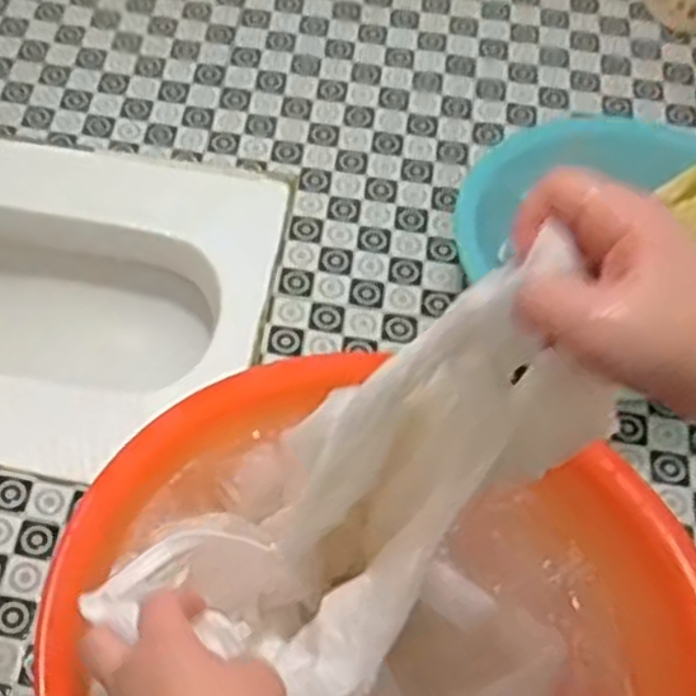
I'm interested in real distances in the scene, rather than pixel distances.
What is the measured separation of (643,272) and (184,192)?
707 mm

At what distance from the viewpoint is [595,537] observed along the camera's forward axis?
0.724 metres

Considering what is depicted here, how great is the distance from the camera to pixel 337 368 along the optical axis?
2.273 ft

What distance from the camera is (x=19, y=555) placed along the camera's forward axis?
0.716 metres

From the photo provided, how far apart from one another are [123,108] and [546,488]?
664mm

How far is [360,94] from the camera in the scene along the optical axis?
1118 mm

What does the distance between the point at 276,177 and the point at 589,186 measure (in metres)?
0.670

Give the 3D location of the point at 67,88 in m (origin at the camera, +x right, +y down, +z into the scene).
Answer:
(-0.341, -0.306, 1.061)

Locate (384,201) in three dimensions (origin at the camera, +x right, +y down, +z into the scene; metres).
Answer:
(0.031, -0.154, 1.023)

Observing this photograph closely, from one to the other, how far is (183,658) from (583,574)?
1.457 feet

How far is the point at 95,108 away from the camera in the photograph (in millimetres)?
1051

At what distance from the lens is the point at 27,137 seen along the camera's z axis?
1.008 m

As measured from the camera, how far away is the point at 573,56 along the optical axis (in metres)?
1.184

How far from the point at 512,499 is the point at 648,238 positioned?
15.42 inches

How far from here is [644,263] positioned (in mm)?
378

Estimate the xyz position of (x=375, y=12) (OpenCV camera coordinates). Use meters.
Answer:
(0.021, -0.410, 1.197)

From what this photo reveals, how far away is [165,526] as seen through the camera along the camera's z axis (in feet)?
2.174
